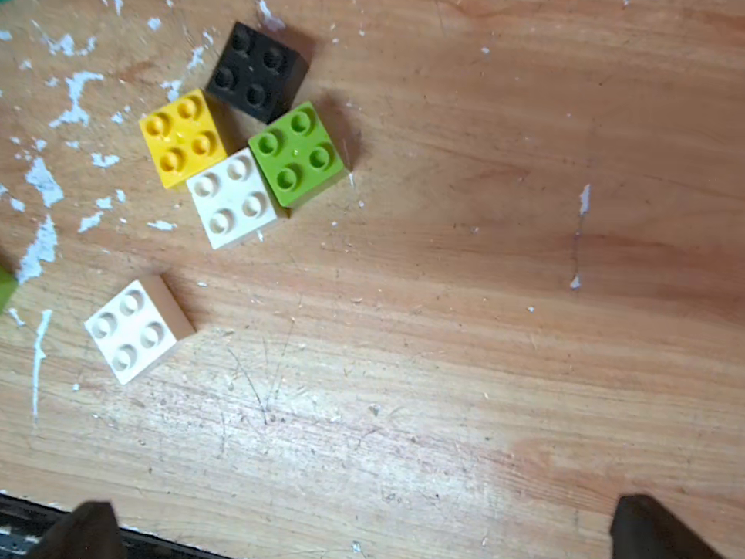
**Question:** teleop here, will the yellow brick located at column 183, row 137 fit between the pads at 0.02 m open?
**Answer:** No.

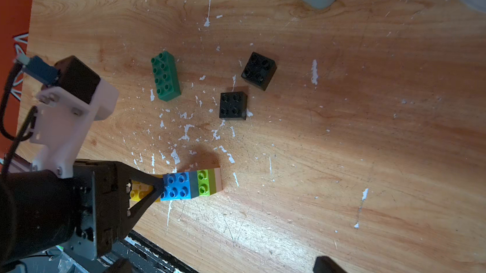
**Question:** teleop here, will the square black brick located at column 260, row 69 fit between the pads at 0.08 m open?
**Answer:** Yes.

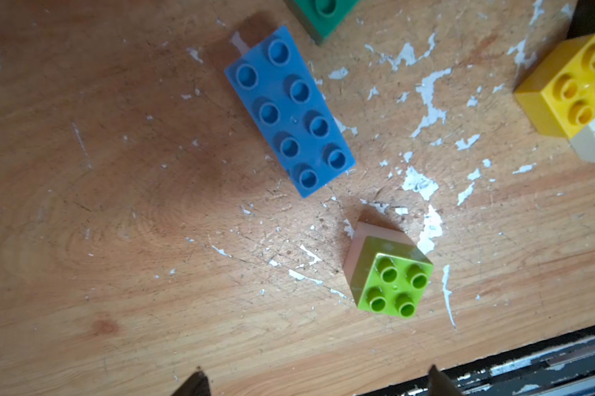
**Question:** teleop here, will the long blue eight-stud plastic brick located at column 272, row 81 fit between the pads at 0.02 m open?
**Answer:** No.

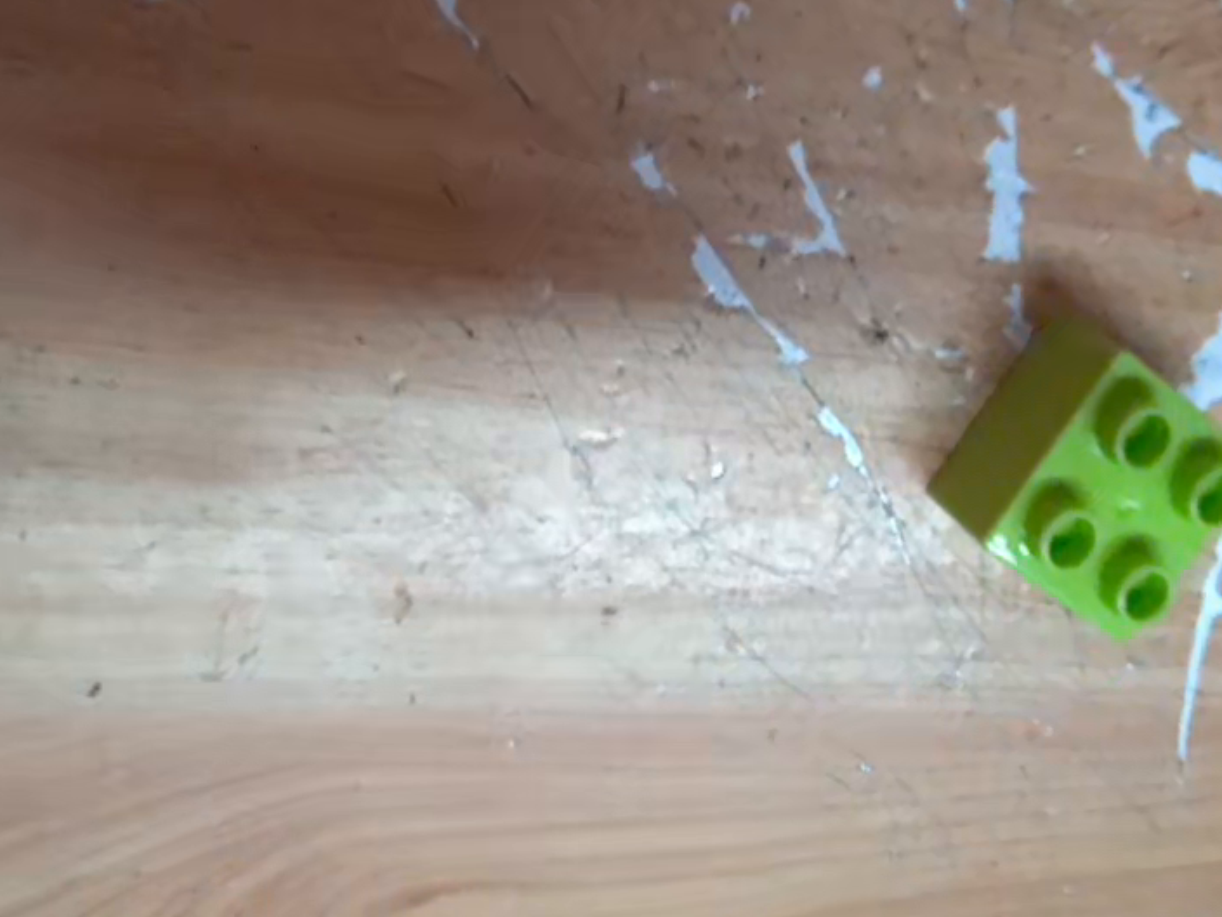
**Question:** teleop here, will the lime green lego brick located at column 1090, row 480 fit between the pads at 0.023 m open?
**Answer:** No.

